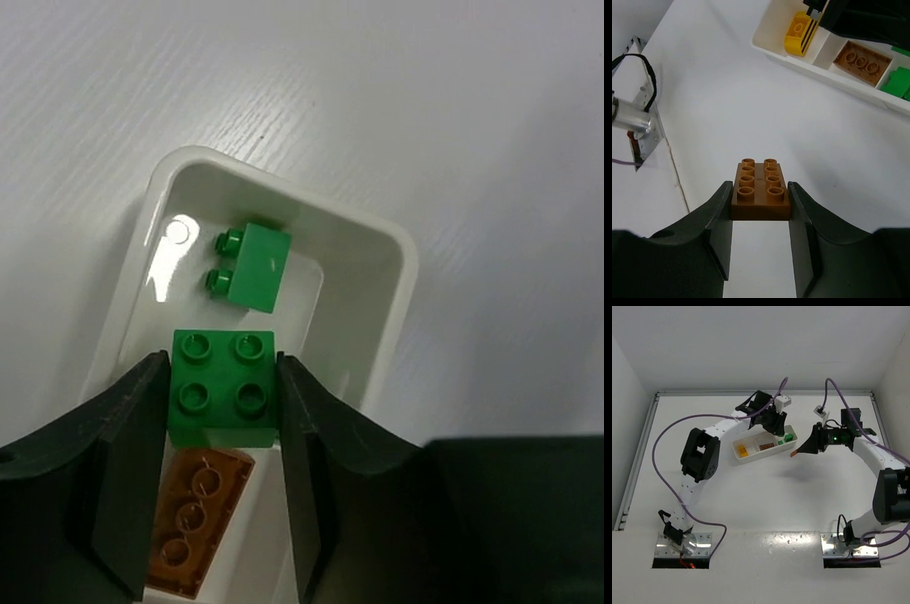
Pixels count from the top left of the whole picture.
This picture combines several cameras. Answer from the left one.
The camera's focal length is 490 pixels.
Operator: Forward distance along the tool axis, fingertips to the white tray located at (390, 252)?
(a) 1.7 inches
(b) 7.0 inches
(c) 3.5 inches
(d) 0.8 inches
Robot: (a) 1.7 inches
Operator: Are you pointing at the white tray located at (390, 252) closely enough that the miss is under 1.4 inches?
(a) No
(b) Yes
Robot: (a) No
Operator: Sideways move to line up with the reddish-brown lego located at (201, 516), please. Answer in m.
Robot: 0.011 meters left
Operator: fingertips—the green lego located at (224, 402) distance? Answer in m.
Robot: 0.016 meters
